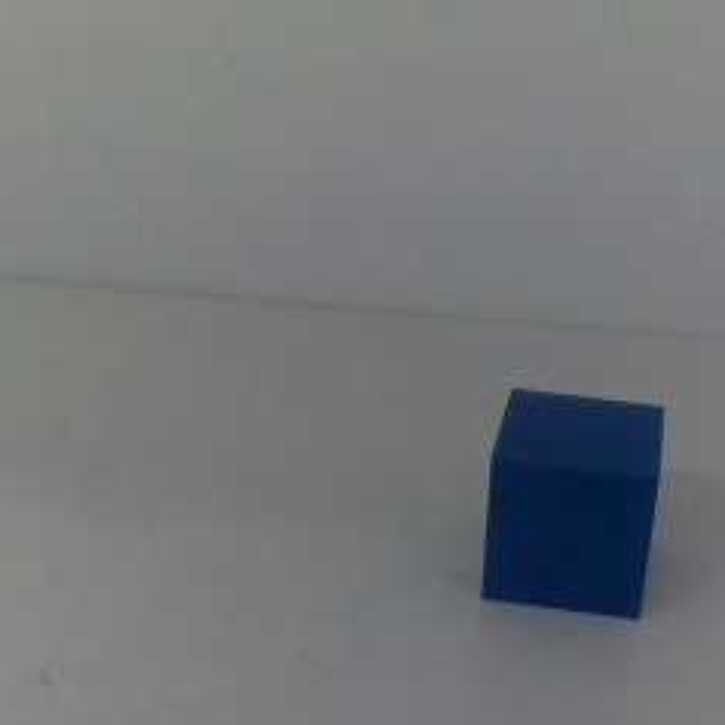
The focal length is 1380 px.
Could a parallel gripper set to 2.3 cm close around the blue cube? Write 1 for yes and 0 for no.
0
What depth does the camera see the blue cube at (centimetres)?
42.1
